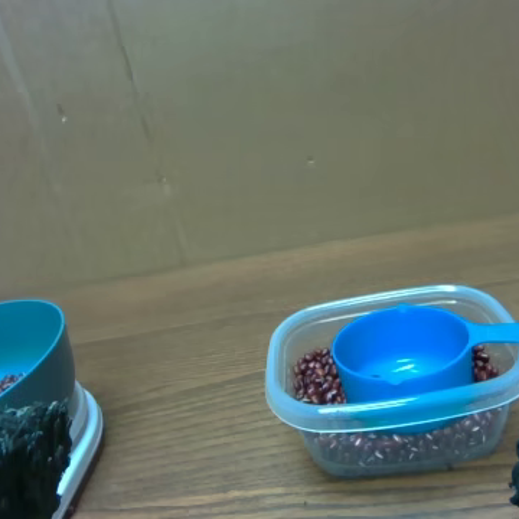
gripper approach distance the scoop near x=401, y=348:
0.207 metres
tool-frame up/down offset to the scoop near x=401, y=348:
Down by 0.128 metres
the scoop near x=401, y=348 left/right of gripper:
Right
